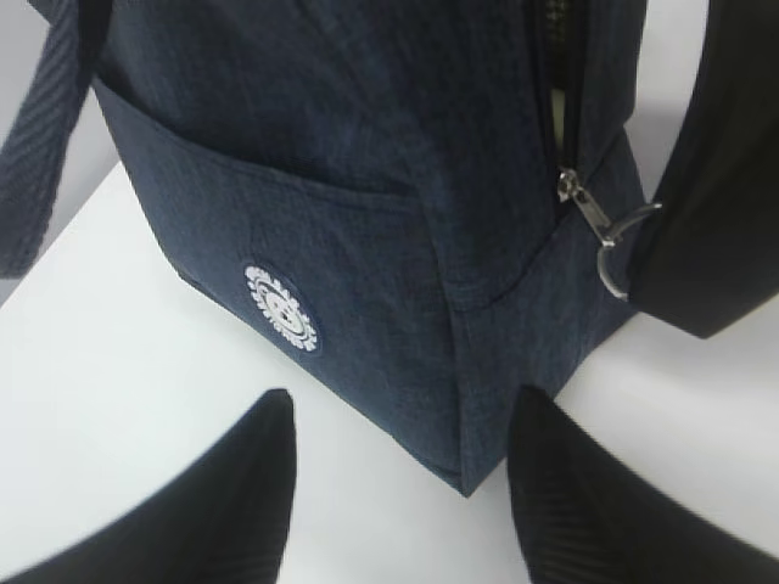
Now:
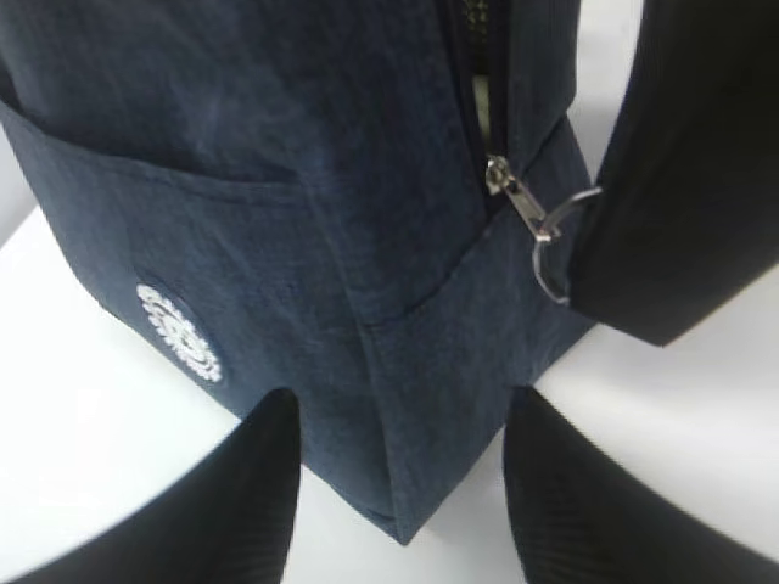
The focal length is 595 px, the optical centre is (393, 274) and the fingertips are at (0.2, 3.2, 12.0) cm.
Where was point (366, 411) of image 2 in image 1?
[446, 382]
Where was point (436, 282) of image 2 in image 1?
[516, 278]
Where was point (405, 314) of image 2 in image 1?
[491, 304]
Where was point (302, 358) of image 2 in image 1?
[397, 336]
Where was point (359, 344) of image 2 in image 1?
[449, 327]
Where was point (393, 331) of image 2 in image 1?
[480, 318]
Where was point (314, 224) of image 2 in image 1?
[425, 229]
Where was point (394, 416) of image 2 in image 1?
[472, 388]
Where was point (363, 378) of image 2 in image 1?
[448, 355]
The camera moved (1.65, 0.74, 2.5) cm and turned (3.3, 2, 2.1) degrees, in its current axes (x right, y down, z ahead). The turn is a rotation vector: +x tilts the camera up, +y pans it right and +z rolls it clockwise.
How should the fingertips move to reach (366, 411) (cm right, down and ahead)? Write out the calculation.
Same point in image 1: (446, 382)
Lens distortion: small
With the camera's turn undone = (446, 382) rotated by (-3.3, -2, -2.1) degrees = (430, 416)
Disparity in x = 430 − 366 = 64 px
Pixels from centre = 430 − 393 = 37 px
Depth = (focal length × move right − pixels from centre × move ahead) / disparity = (595 × 1.65 − 37 × 2.5) / 64 = (981.75 − 92.5) / 64 = 889.25 / 64 = 13.9 cm
Right of the camera = (x − centre x) × depth / focal length = (366 − 393) × 13.9 / 595 = -0.6 cm
Down from the camera = (y − centre y) × depth / focal length = (411 − 274) × 13.9 / 595 = 3.2 cm
Offset = (right, down, depth) − fingertips = (-0.6, 3.2, 13.9) − (0.2, 3.2, 12.0) = (-0.8, 0.0, 1.9) cm
Between the fingers? no
